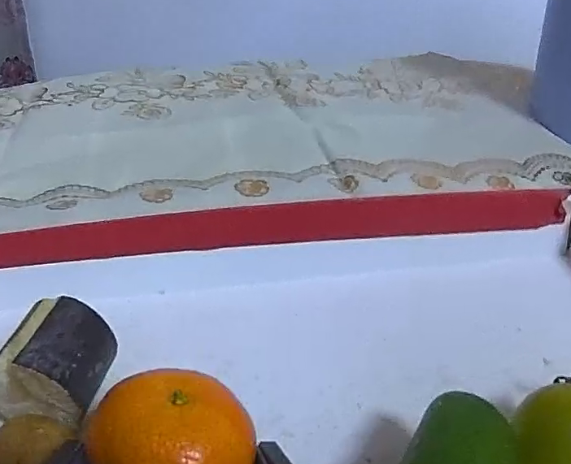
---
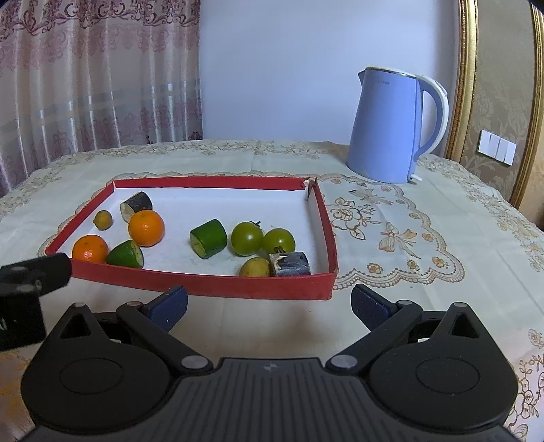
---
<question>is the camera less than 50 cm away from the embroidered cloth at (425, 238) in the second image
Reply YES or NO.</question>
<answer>YES.</answer>
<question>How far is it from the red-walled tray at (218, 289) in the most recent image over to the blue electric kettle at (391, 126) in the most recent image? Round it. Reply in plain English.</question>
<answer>Straight-line distance, the red-walled tray at (218, 289) in the most recent image to the blue electric kettle at (391, 126) in the most recent image: 42 cm.</answer>
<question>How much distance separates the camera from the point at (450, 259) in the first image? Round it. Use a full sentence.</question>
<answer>Measured from the camera, the point at (450, 259) in the first image is 26 cm away.</answer>
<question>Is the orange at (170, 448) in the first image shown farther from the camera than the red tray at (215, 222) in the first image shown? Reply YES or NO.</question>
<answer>NO.</answer>
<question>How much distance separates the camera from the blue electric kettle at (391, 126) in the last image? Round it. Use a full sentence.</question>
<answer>The z-distance from the camera to the blue electric kettle at (391, 126) in the last image is 41 cm.</answer>
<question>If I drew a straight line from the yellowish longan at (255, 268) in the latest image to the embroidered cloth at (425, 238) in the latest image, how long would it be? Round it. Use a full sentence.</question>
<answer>As the crow flies, the yellowish longan at (255, 268) in the latest image to the embroidered cloth at (425, 238) in the latest image is 24 cm.</answer>
